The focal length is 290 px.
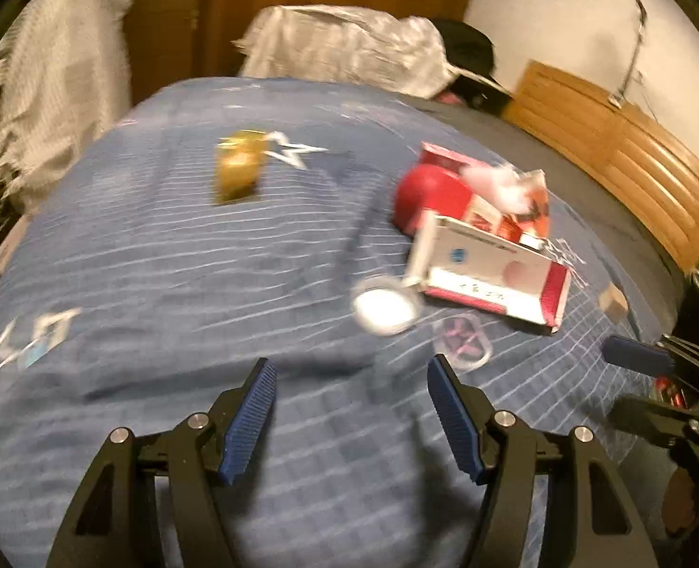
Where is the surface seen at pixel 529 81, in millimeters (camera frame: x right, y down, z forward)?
(1098, -1267, 1199)

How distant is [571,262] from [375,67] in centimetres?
144.6

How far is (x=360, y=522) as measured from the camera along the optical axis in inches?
3.79

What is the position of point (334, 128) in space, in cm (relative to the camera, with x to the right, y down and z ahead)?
(-2.8, -28.7, 48.4)

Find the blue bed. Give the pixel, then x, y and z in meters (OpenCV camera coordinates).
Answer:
(161, 272), at (-0.131, -0.009, 0.171)

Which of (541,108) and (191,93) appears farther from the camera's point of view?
(541,108)

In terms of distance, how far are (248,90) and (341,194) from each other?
650 millimetres

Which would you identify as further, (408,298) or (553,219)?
(553,219)

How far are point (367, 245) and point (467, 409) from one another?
0.175 metres

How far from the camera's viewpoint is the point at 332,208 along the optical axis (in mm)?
270

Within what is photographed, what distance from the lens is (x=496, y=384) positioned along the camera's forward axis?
16.3 cm

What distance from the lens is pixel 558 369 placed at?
0.176 m

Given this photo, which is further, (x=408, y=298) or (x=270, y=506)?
(x=408, y=298)

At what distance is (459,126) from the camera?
84.5 centimetres

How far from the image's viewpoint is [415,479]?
0.115 m

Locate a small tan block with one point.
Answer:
(612, 301)

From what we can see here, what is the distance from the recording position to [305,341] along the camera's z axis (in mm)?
161

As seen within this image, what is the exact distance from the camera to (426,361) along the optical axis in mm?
169

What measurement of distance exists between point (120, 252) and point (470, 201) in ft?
0.946

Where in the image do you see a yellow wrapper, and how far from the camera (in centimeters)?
(239, 170), 24.2 centimeters
